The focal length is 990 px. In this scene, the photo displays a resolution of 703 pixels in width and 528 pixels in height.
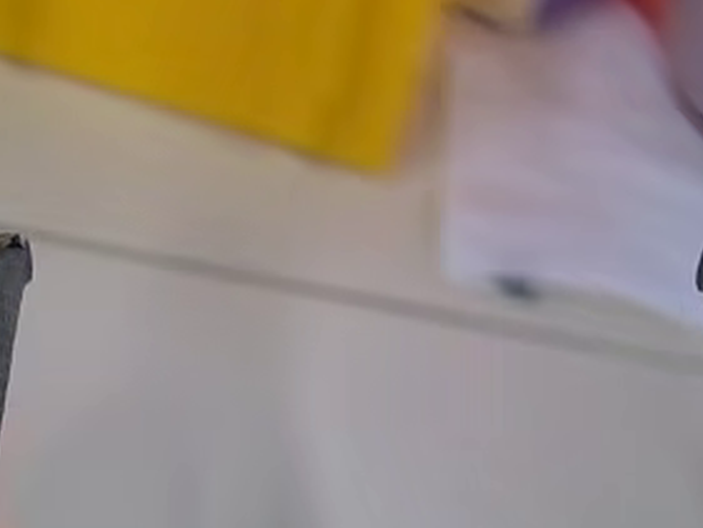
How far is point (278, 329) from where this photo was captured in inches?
8.70

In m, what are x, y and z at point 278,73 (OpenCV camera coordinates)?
(-0.019, -0.050, 0.255)

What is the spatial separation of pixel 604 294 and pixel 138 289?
118 mm

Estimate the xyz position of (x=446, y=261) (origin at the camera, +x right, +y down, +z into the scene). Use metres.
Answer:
(0.024, -0.001, 0.253)

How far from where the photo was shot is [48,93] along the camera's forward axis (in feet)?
0.904

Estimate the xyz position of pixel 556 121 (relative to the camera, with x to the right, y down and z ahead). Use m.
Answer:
(0.065, -0.046, 0.321)

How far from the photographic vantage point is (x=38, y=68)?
28.3cm

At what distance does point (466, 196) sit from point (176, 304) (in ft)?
0.316

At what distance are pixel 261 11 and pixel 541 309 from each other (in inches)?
3.99

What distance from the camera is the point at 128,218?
241mm

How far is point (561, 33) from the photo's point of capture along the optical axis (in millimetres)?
368

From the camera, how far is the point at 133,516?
0.173 meters

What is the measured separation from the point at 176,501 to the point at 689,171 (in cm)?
20.6

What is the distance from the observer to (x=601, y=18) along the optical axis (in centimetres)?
38.2

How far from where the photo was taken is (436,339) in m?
0.230

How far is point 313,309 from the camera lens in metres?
0.229
